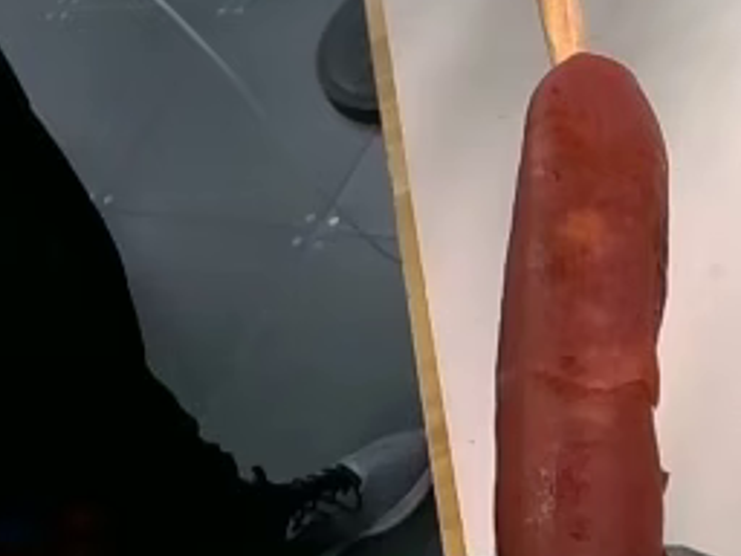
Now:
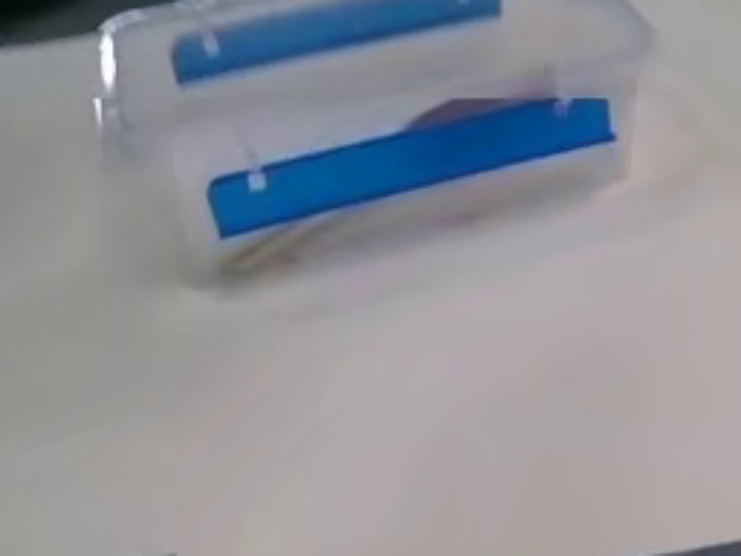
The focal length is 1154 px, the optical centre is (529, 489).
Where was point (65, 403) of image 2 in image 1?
[535, 7]
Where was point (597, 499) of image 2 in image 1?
out of view
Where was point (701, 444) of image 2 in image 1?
out of view
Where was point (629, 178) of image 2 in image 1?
out of view
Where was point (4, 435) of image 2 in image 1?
[486, 44]
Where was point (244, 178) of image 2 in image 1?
out of view
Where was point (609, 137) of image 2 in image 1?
out of view
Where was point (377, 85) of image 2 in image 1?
out of view
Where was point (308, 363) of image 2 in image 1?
out of view
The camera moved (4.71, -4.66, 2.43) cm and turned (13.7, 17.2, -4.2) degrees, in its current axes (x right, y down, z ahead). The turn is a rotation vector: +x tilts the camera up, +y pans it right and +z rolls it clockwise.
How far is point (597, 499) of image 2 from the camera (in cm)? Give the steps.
In image 1: out of view, so can't triangulate
Depth by eye: about 35.4 cm
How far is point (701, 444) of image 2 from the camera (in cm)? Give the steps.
In image 1: out of view, so can't triangulate
Depth by eye: about 36.9 cm
